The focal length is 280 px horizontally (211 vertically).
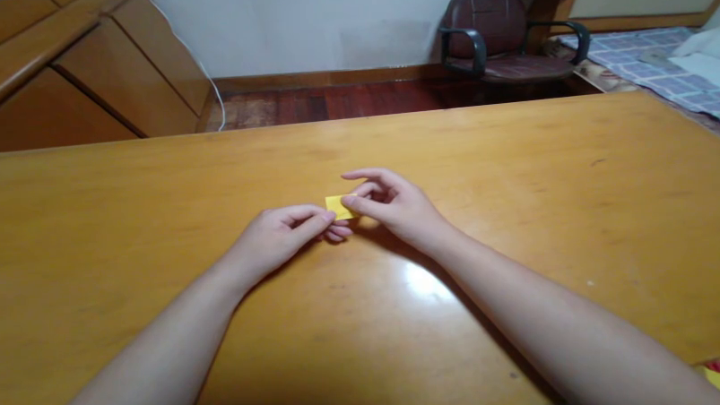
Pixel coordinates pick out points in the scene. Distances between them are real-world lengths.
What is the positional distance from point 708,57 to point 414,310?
213.4cm

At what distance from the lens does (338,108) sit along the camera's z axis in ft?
4.991

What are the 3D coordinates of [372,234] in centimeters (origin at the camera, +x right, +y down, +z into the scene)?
(1.7, 5.0, 37.0)

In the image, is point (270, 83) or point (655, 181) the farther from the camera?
point (270, 83)

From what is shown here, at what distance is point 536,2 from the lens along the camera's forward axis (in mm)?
1115

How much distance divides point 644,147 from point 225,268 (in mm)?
628

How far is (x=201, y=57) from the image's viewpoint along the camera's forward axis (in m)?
1.380

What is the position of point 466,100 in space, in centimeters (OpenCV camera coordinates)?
(72.1, -90.3, 169.8)

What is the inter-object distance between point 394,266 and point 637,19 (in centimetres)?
218.9

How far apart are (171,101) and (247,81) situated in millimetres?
573

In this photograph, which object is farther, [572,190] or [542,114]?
[542,114]

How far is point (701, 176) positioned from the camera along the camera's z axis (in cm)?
38.4

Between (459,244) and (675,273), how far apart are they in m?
0.270

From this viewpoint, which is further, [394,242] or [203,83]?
[203,83]

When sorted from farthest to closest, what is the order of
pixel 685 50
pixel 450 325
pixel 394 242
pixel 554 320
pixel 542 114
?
pixel 685 50 → pixel 542 114 → pixel 394 242 → pixel 450 325 → pixel 554 320

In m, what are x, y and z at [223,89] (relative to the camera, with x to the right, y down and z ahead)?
(-0.828, -0.908, 1.608)

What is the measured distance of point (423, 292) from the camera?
33.7 cm

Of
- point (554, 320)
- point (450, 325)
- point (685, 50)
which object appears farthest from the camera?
point (685, 50)

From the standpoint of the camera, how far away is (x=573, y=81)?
1182mm

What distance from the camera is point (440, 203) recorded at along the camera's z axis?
0.396m

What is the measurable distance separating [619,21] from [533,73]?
2.766 feet

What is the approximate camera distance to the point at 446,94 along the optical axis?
5.279 feet

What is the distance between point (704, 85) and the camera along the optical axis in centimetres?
97.5
